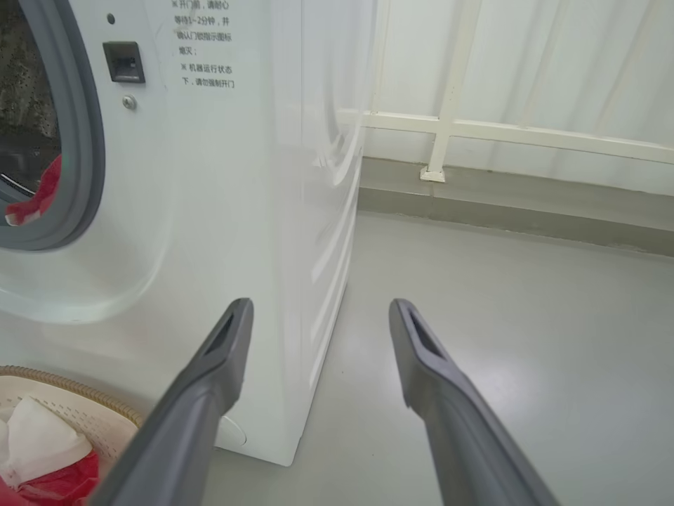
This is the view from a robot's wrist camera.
Along the camera's viewing axis, pixel <90, 322> is 0.329 m out.
The distance from the camera to pixel <639, 342> is 0.713 m.
Looking at pixel <5, 315> and pixel <562, 48>, what sits nearer the lens is pixel <5, 315>.
The camera's distance to pixel <415, 200> comes out to 1.084 m.
Along the camera's viewing axis, pixel <610, 266> is 0.944 m out.
